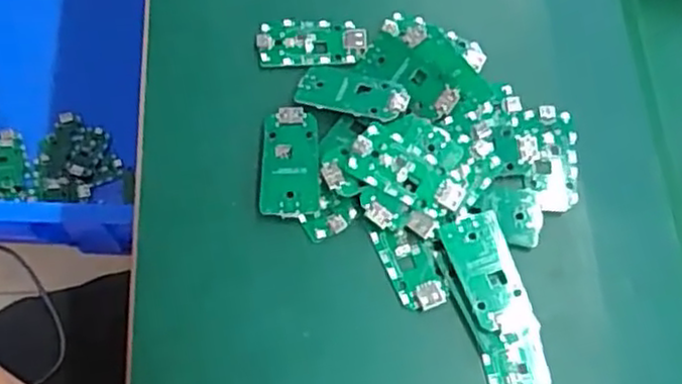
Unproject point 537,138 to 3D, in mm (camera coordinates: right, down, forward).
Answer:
(113, -31, 403)

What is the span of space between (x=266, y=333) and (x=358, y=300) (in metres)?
0.051

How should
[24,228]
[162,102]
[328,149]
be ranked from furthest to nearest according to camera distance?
[24,228] > [162,102] > [328,149]

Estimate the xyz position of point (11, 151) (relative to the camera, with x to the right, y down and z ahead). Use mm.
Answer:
(-367, -46, 781)

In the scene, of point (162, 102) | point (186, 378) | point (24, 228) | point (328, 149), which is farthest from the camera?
point (24, 228)

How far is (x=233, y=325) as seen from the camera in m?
0.364

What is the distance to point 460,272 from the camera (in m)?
0.365

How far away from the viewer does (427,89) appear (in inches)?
15.89

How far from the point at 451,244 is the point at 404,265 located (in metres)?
0.028

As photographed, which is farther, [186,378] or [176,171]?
[176,171]

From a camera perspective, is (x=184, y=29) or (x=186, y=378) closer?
(x=186, y=378)

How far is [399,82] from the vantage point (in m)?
0.408

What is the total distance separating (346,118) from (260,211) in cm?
7.2

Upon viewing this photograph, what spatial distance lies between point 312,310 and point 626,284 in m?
0.168

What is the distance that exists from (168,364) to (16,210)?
0.343m

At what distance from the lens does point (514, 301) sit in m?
0.363

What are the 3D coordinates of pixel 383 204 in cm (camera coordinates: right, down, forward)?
(2.3, 0.7, 37.8)

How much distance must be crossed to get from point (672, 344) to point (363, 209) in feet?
0.571

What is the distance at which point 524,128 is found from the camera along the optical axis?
40.5 cm

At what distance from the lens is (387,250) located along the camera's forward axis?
376mm

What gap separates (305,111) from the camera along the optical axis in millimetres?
399

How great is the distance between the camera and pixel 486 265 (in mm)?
369

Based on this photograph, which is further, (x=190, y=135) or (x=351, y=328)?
(x=190, y=135)
